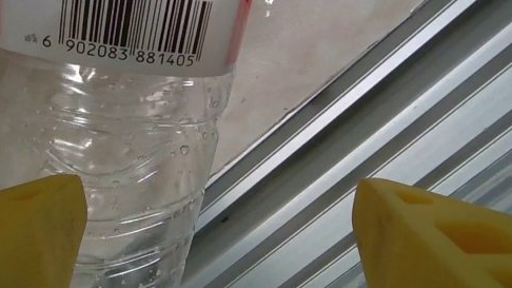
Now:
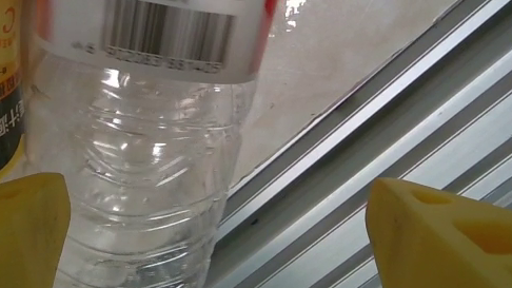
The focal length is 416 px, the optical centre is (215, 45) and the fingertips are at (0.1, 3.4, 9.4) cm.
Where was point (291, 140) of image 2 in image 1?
[262, 136]
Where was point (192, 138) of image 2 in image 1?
[164, 136]
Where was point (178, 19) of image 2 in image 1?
[147, 6]
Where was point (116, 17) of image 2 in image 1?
[75, 5]
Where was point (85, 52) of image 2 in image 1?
[40, 45]
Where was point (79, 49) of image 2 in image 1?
[33, 42]
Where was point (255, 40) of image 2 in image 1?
[233, 28]
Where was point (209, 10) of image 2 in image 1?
out of view
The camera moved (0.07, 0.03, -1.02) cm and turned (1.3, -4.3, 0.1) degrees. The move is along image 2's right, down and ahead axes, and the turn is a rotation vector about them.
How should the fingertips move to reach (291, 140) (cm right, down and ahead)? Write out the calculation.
In image 1: (262, 136)
Lens distortion: small
Corrected for the turn = (262, 136) rotated by (-1.3, 4.3, -0.1) degrees = (294, 147)
Shift in y = 147 - 140 = 7 px, too small to triangulate
Estimated depth ≈ 18.2 cm
Right of the camera = (x - centre x) · depth / focal length = (291 - 215) · 18.2 / 416 = 3.3 cm
Down from the camera = (y - centre y) · depth / focal length = (140 - 45) · 18.2 / 416 = 4.2 cm
From the fingertips = (right, down, depth) - fingertips = (3.3, 4.2, 18.2) - (0.1, 3.4, 9.4) = (3.2, 0.8, 8.8) cm
Between the fingers? no
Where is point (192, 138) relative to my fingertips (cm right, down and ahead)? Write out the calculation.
In image 1: (164, 136)
Lens distortion: small
Corrected for the turn = (164, 136) rotated by (-1.3, 4.3, -0.1) degrees = (195, 145)
Shift in y = 145 - 138 = 7 px, too small to triangulate
Estimated depth ≈ 14.4 cm
Right of the camera = (x - centre x) · depth / focal length = (192 - 215) · 14.4 / 416 = -0.8 cm
Down from the camera = (y - centre y) · depth / focal length = (138 - 45) · 14.4 / 416 = 3.2 cm
From the fingertips = (right, down, depth) - fingertips = (-0.8, 3.2, 14.4) - (0.1, 3.4, 9.4) = (-0.9, -0.2, 5.0) cm
Between the fingers? no
